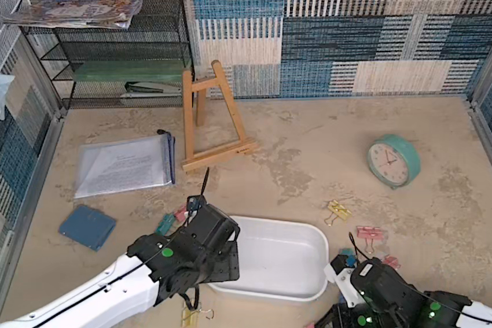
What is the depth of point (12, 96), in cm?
104.5
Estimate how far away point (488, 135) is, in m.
1.201
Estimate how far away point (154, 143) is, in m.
1.131
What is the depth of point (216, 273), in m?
0.735
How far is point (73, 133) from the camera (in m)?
1.167
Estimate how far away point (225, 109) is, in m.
1.209
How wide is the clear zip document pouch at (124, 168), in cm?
14.1
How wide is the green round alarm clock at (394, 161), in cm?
11.9
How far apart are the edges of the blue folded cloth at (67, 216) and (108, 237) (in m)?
0.111
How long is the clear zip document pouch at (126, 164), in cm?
24.7
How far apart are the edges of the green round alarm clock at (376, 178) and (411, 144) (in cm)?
12.9
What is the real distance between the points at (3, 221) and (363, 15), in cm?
97.6
